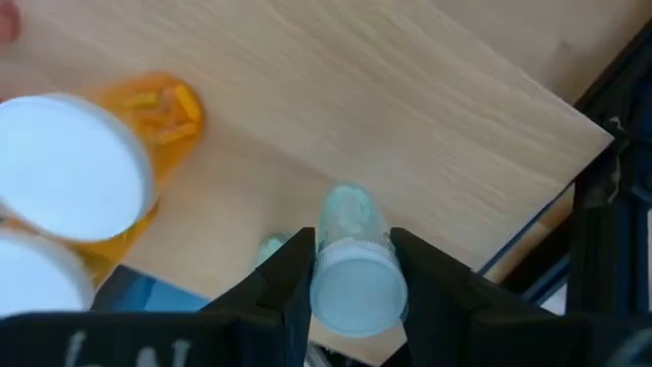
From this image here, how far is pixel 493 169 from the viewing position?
16.9cm

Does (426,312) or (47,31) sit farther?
(47,31)

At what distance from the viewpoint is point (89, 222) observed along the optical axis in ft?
0.34

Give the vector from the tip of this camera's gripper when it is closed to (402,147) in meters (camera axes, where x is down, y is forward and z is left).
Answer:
(-0.036, 0.054, -0.028)

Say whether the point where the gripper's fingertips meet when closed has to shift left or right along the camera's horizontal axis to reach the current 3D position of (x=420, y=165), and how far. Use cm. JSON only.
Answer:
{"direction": "right", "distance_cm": 3.8}

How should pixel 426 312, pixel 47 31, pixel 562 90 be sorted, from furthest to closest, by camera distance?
pixel 562 90, pixel 47 31, pixel 426 312

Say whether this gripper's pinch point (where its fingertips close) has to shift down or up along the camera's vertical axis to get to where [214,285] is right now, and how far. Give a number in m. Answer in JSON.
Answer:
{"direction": "down", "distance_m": 0.047}

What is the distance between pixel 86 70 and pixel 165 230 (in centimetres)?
9.0

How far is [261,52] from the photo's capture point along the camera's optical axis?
14.3 cm

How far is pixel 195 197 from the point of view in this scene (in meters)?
0.18

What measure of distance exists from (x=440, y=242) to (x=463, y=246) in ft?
0.05

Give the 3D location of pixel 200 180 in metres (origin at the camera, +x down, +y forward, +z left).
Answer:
(-0.001, 0.174, 0.066)

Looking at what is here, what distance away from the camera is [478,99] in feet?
0.50

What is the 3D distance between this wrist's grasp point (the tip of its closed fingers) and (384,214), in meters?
0.08

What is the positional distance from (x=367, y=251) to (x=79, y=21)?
152 mm

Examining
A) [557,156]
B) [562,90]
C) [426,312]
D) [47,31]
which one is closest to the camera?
[426,312]

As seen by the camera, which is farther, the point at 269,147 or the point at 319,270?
the point at 269,147

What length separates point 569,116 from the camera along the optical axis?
0.16m

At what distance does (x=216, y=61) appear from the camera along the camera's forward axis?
0.478ft

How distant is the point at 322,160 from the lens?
16.7 centimetres

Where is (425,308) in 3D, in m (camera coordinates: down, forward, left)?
(0.030, 0.078, -0.024)

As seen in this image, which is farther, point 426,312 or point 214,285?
point 214,285

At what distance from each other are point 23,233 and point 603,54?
0.927 ft

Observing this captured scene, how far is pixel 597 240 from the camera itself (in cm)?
15.6

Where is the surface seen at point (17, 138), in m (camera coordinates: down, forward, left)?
(-0.012, 0.091, 0.085)

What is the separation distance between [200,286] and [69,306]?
0.307 ft

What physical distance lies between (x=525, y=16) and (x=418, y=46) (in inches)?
3.17
